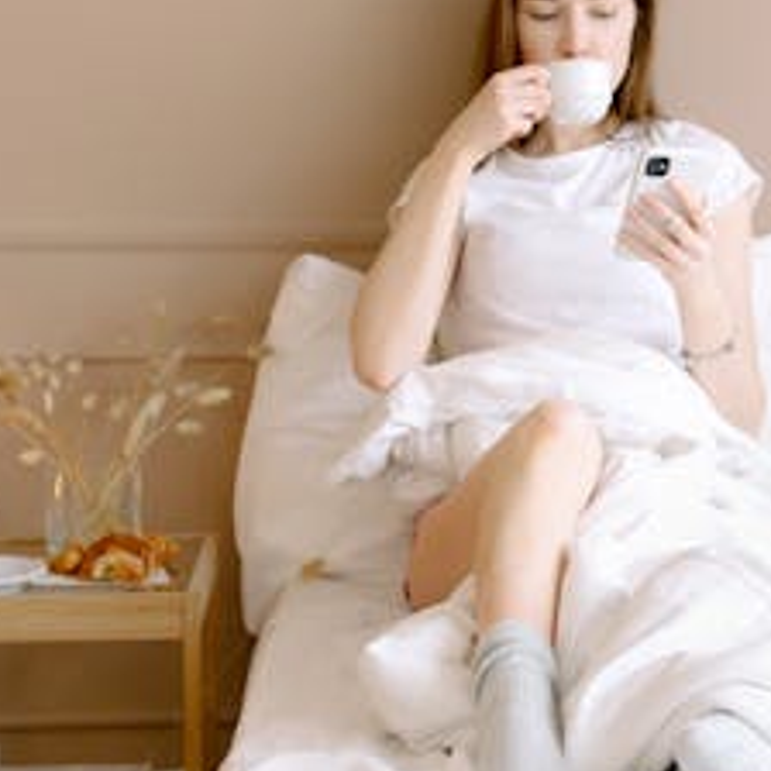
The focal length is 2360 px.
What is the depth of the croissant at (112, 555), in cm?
266.8
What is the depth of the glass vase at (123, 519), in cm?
280.7
